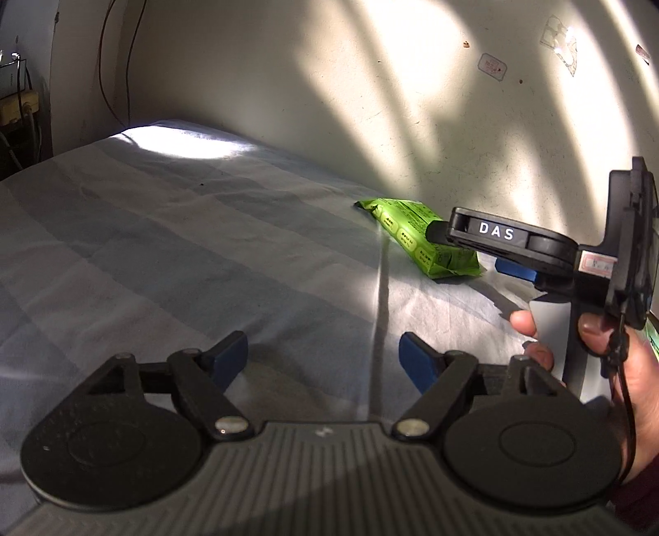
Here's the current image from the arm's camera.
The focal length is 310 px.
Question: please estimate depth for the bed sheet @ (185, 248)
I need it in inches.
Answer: About 8.0 in.

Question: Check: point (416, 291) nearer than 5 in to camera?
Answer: No.

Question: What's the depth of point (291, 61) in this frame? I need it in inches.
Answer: About 13.1 in.

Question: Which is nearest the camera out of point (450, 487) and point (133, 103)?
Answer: Point (450, 487).

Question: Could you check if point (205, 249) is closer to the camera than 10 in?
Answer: Yes.

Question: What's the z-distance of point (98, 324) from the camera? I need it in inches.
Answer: About 5.4 in.

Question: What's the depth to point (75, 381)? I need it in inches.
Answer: About 4.2 in.

